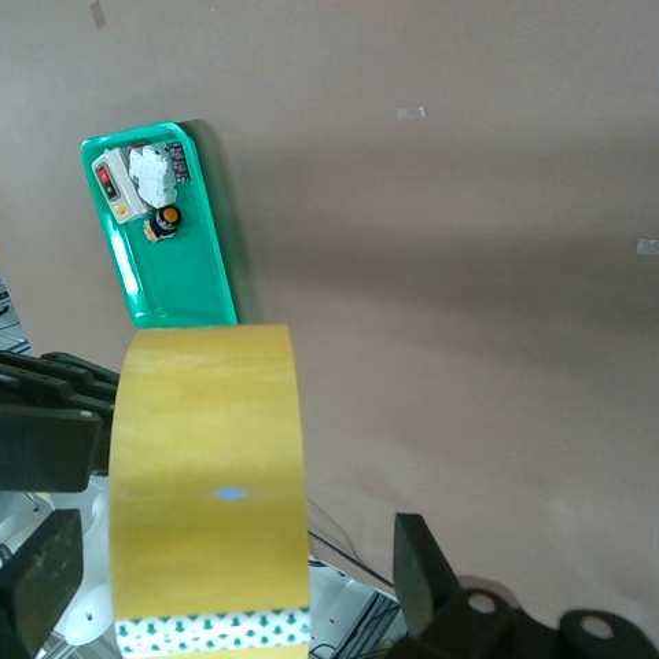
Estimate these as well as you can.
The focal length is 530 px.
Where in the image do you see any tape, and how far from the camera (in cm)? (206, 467), 14 cm
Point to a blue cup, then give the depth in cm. not visible
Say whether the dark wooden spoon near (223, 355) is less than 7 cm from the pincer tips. not in view
